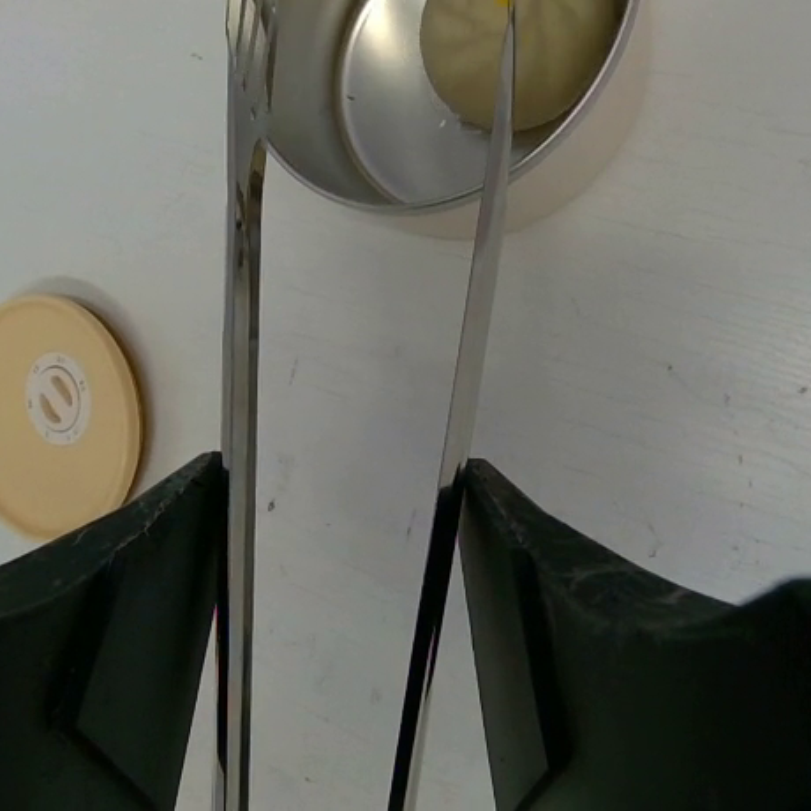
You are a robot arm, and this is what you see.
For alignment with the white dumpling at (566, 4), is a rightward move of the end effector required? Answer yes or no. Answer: Yes.
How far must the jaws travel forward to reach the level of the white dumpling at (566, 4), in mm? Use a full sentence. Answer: Counting only the direction the gripper points, the white dumpling at (566, 4) is ahead of the jaw tips by 122 mm.
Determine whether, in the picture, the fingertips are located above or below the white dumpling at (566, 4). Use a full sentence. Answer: The fingertips appear below the white dumpling at (566, 4) in the picture.
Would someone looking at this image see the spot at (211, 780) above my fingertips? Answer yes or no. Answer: No.
